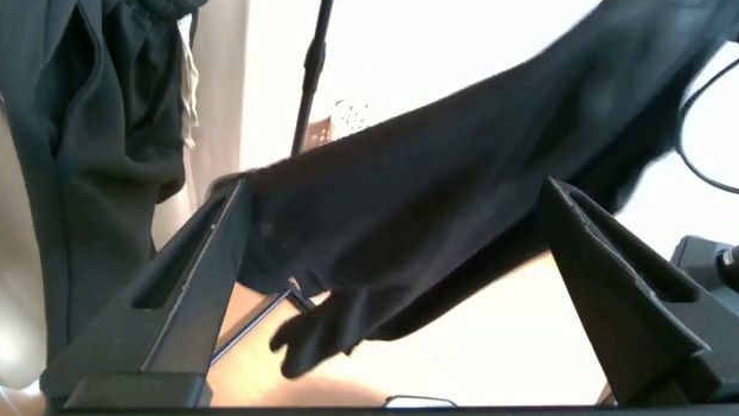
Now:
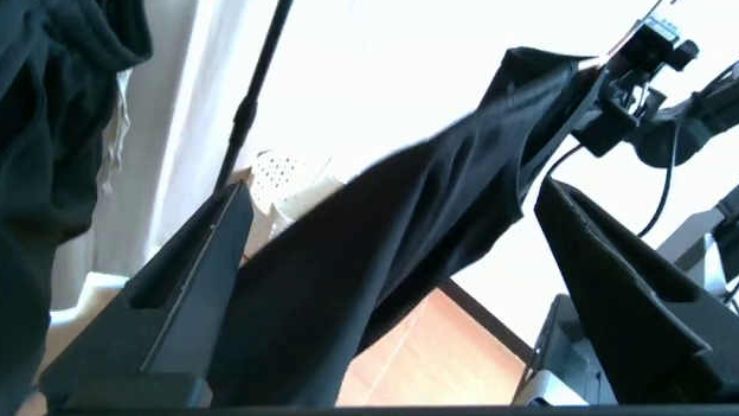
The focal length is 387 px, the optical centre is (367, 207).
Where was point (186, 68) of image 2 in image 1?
[253, 13]
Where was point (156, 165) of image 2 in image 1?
[237, 117]
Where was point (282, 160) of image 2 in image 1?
[361, 107]
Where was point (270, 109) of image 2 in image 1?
[341, 50]
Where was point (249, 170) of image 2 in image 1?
[328, 119]
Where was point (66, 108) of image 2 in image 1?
[135, 61]
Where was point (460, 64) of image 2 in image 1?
out of view
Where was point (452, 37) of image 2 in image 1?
out of view
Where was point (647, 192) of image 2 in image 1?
out of view
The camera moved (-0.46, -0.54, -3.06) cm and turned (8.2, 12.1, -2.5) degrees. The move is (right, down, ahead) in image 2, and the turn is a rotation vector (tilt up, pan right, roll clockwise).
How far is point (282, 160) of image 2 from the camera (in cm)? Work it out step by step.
Same point in image 1: (361, 107)
Lens distortion: small
Without the rotation = (361, 107) rotated by (-8.2, -12.1, 2.5) degrees = (282, 161)
Shift in y = 161 - 160 = 1 px, too small to triangulate
Estimated depth ≈ 148.2 cm
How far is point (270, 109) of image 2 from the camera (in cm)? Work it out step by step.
Same point in image 1: (341, 50)
Lens distortion: small
Without the rotation = (341, 50) rotated by (-8.2, -12.1, 2.5) degrees = (265, 105)
Shift in x = 265 - 270 = -5 px, too small to triangulate
Estimated depth ≈ 116.1 cm
